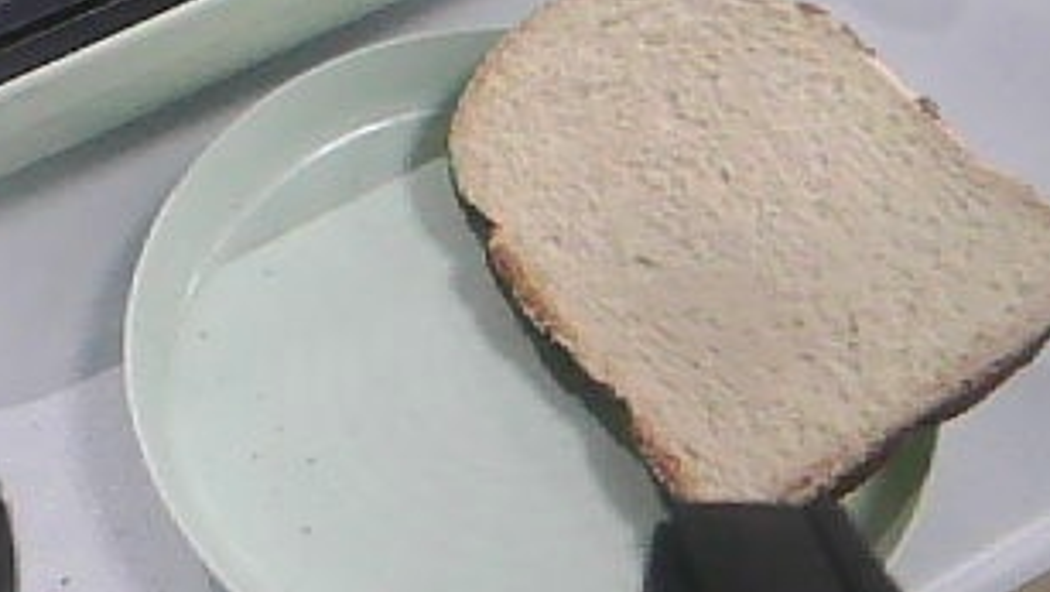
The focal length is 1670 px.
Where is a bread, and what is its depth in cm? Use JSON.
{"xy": [716, 200], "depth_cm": 39.3}
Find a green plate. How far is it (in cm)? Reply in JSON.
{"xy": [364, 446], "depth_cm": 38.6}
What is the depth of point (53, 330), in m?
0.41
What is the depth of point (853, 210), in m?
0.38
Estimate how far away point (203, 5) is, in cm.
39.4
